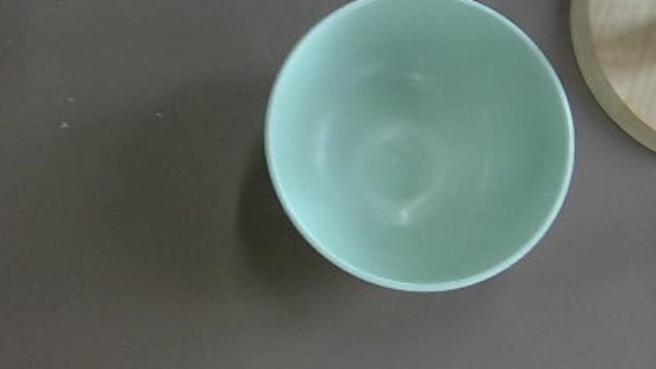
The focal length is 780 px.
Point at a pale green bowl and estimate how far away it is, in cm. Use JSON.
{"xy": [419, 129], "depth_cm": 38.8}
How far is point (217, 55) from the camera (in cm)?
39.9
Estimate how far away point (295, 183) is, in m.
0.348
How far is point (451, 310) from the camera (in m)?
0.381
